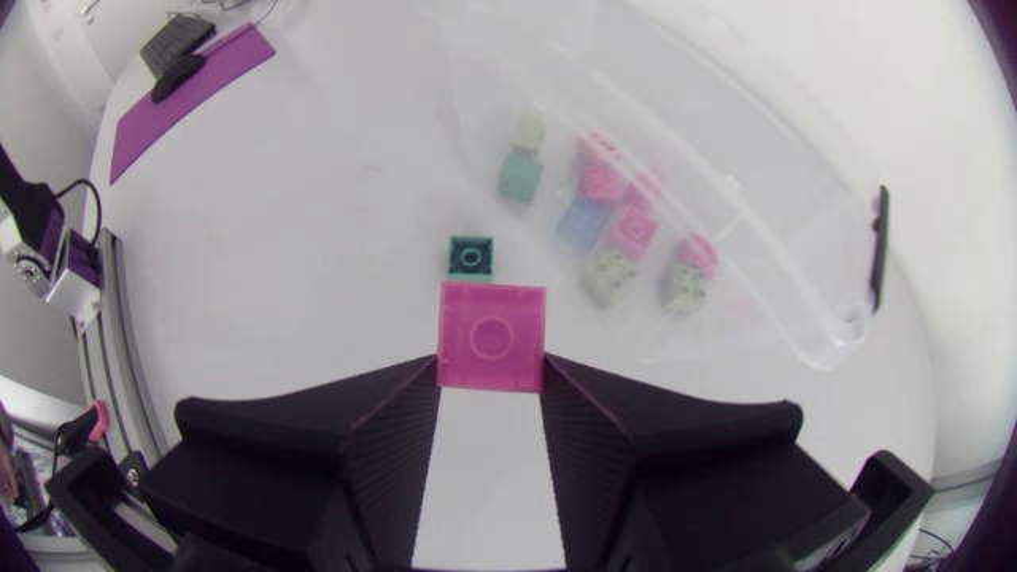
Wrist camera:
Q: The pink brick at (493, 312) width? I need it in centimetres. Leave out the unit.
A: 2.7
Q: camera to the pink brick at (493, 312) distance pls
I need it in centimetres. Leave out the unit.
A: 9.3
